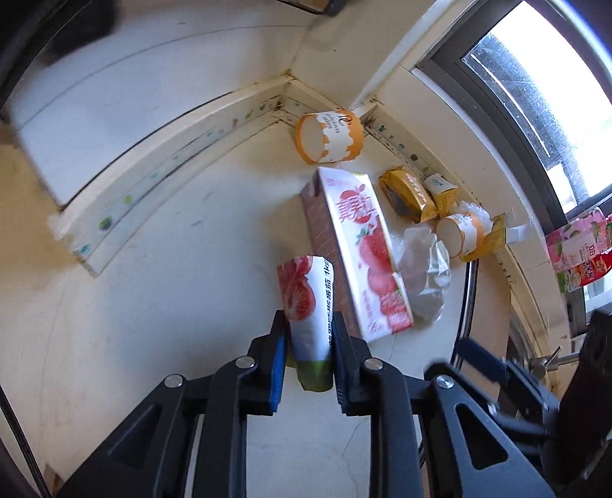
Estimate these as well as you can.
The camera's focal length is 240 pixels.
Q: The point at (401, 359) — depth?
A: about 19 centimetres
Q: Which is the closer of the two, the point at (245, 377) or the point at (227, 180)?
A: the point at (245, 377)
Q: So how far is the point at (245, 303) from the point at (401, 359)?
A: about 15 centimetres
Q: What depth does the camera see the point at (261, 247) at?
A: about 18 centimetres
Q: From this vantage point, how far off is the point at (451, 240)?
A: about 24 centimetres
